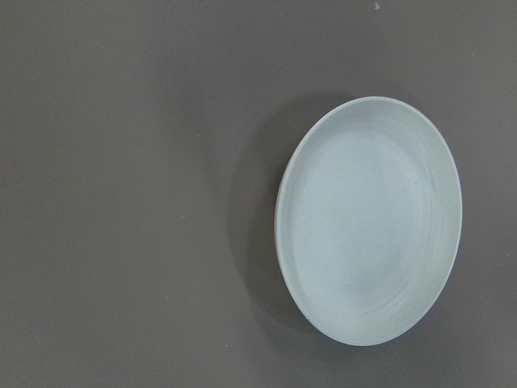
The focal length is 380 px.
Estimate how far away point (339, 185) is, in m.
0.313
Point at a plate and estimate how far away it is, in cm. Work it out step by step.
Location: (368, 210)
Edges: (368, 97), (368, 344)
Apparent size = 344 - 97 = 247 px
Physical size ≈ 20.4 cm
Depth = focal length × physical size / apparent size = 380 × 20.4 / 247 = 31.4 cm
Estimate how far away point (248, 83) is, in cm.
26.9
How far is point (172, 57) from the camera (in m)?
0.243
